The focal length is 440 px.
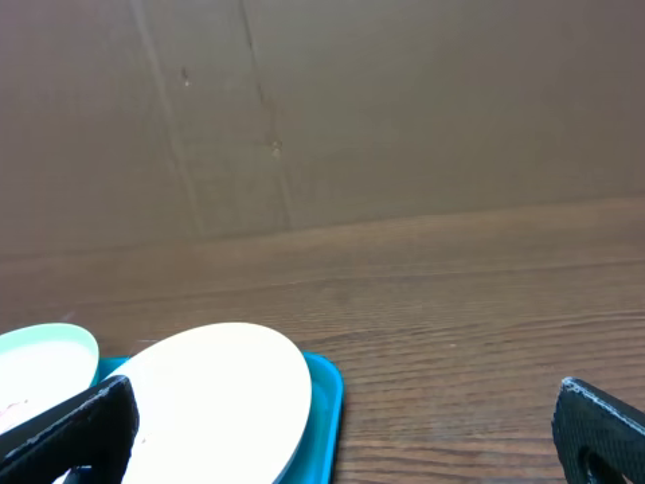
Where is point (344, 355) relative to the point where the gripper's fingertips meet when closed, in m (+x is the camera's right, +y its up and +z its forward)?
(0.015, -0.064, 0.283)

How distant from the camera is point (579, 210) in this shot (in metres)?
0.533

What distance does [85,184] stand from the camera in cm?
67.8

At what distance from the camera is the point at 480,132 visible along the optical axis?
0.549m

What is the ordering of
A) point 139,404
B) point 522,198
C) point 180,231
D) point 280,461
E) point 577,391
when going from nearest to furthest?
point 577,391 → point 280,461 → point 139,404 → point 522,198 → point 180,231

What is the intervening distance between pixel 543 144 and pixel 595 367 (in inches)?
12.92

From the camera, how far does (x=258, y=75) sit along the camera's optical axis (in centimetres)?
56.8

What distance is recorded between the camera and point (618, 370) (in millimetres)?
302

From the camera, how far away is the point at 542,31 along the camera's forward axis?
1.609 ft

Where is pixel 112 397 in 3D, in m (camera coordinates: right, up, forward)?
(-0.042, -0.031, 0.088)

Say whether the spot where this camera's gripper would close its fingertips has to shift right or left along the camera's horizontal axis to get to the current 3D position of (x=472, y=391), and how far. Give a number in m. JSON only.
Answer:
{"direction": "right", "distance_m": 0.105}

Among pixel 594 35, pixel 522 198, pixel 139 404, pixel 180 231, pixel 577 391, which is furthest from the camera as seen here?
pixel 180 231

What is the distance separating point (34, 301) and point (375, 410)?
0.504m

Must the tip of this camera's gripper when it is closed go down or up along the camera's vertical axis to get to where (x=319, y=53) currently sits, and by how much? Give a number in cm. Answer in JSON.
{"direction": "up", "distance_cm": 27.1}

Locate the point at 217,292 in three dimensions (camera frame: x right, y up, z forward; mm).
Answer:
(-123, -59, 520)

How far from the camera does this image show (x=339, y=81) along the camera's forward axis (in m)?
0.553

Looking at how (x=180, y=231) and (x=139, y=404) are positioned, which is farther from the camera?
(x=180, y=231)

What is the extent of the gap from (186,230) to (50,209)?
0.736 feet

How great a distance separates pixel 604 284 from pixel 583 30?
0.299 metres

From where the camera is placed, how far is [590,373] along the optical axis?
0.306 m

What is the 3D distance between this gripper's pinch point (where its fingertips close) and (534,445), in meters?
0.233

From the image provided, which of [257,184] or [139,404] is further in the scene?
[257,184]

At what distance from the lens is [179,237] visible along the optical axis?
689mm

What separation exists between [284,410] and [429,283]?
0.692 ft

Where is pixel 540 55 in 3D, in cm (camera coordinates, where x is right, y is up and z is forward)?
(25.9, 22.1, 50.1)

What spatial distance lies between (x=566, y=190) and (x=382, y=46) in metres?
0.304
